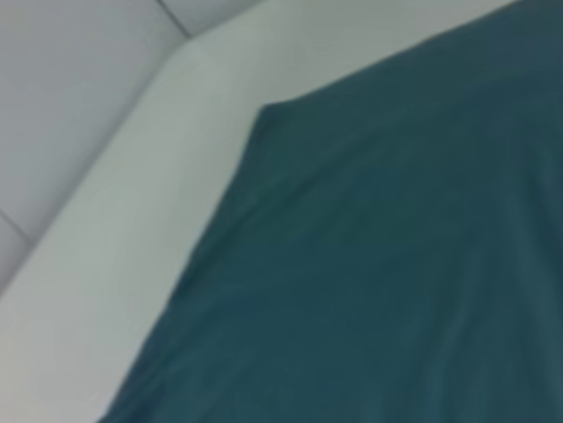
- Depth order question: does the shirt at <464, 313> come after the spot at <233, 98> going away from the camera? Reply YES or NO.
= NO.
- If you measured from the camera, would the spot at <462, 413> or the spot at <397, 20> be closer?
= spot at <462, 413>
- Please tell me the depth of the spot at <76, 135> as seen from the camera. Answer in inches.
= 42.6
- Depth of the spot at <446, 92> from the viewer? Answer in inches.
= 25.4
